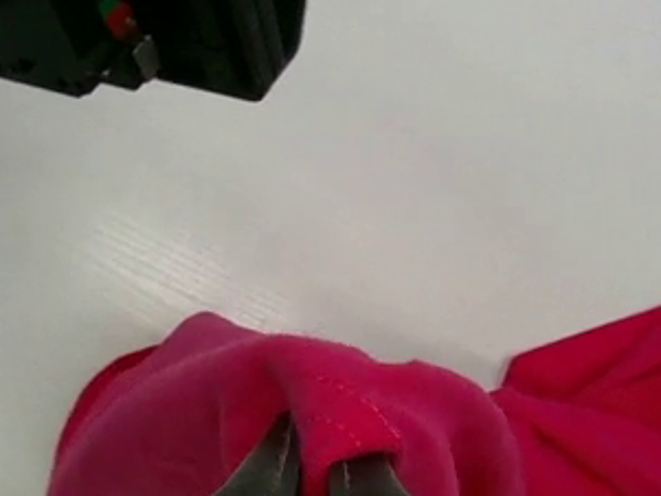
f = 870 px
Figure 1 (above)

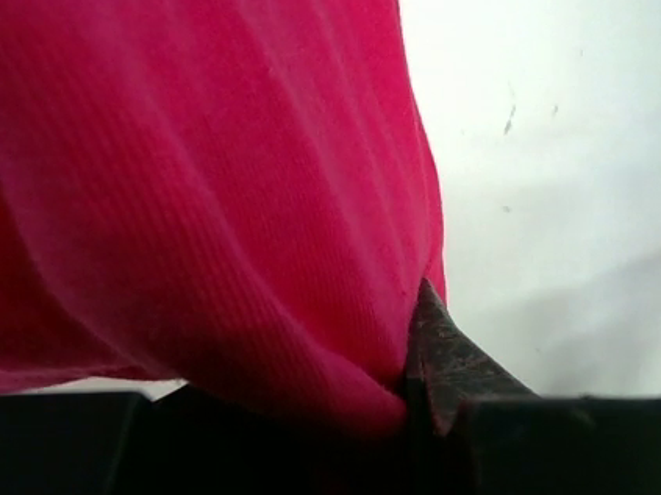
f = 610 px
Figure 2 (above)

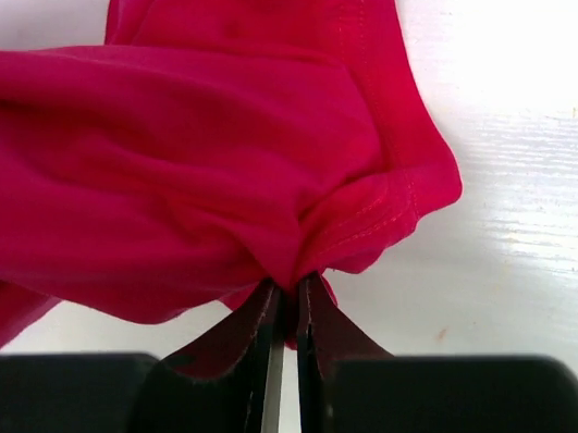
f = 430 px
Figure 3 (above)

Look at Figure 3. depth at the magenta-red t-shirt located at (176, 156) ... 14.5 centimetres
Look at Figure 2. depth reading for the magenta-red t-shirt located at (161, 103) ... 8.1 centimetres
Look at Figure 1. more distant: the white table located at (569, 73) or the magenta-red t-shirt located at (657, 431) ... the white table
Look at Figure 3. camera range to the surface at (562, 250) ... 17.8 centimetres
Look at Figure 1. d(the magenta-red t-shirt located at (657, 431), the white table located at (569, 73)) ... 24.1 centimetres
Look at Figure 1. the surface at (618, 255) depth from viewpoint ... 54.5 centimetres
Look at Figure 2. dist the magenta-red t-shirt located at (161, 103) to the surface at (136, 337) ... 3.0 centimetres
